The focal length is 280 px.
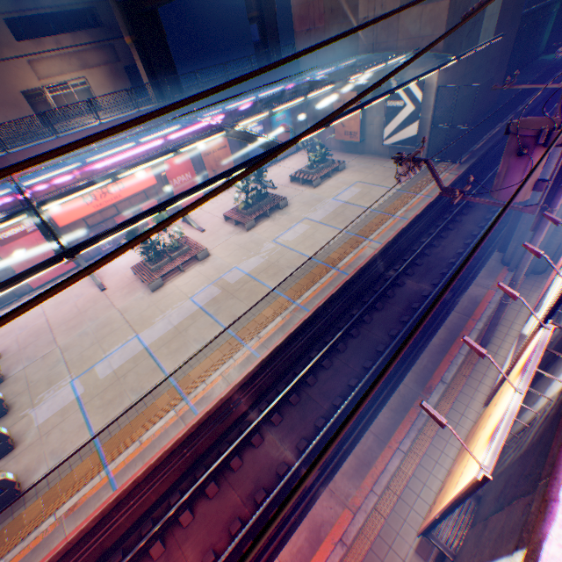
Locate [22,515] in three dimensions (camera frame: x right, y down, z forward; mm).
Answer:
(-7931, 7177, 8617)

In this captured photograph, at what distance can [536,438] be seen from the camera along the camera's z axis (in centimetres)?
454

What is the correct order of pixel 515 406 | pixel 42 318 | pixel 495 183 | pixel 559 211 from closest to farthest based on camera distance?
pixel 515 406 → pixel 495 183 → pixel 559 211 → pixel 42 318

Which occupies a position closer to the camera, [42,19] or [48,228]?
[48,228]

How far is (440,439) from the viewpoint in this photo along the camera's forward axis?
817 cm

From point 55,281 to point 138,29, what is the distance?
2185 centimetres

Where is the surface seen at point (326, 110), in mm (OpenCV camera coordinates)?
(4076, -15395, 25328)

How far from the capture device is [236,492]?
914cm

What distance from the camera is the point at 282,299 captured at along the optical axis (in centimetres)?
1348

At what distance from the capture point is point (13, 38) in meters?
26.2

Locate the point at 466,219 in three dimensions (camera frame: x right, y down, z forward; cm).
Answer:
(1165, -388, 1762)

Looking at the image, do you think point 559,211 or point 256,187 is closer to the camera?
point 559,211

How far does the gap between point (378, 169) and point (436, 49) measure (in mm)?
7592

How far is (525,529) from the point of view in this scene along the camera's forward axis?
3.10 metres

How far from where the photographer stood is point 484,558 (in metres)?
4.00

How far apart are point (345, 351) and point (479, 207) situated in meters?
14.2

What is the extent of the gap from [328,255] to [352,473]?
10.1m

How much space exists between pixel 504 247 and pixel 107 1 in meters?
43.2

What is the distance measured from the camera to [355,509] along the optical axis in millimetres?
7363

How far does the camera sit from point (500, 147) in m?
23.5

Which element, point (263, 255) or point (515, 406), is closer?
point (515, 406)

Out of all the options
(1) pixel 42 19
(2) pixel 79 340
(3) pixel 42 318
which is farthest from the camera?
(1) pixel 42 19

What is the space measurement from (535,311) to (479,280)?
5767mm
